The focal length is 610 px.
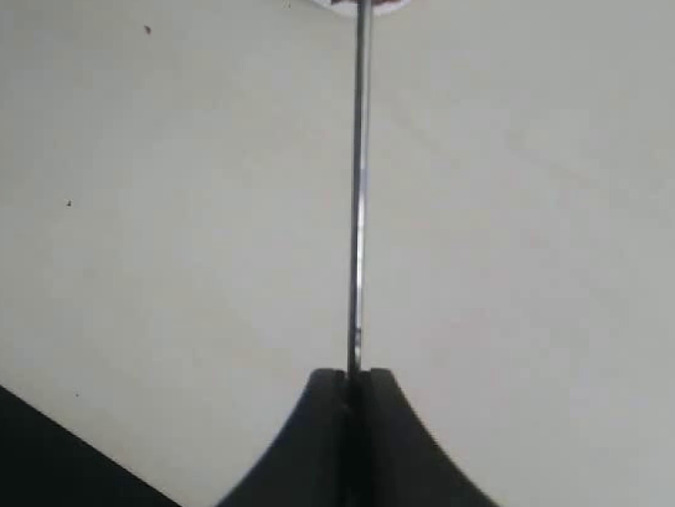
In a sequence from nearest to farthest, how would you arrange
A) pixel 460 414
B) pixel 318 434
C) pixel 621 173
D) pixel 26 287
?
1. pixel 318 434
2. pixel 621 173
3. pixel 460 414
4. pixel 26 287

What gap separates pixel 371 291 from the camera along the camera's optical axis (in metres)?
0.25

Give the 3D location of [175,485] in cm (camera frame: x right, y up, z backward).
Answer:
(-7.2, -10.3, -27.7)

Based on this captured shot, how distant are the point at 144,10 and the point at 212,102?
0.05m

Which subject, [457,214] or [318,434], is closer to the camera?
[318,434]

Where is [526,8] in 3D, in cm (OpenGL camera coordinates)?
(7.1, 9.2, -22.8)

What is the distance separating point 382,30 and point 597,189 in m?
0.10

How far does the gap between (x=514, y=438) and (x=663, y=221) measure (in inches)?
4.06

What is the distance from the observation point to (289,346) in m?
0.26

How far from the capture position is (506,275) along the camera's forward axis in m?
0.24

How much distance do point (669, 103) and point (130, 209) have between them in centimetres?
21.7

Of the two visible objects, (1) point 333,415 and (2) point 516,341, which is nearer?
(1) point 333,415

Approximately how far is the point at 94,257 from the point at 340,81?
0.427 ft

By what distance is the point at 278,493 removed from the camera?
0.07 metres

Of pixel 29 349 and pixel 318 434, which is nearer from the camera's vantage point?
pixel 318 434

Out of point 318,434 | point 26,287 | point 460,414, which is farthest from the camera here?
point 26,287

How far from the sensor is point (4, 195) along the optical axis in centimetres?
27.1

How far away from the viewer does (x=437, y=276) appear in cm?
24.7

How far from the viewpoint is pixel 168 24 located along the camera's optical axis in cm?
25.0

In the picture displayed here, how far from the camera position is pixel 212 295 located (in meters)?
0.26

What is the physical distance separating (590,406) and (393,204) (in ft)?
0.37

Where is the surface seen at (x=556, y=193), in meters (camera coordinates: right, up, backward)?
(0.085, 0.023, -0.236)

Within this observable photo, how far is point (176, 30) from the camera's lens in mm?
250
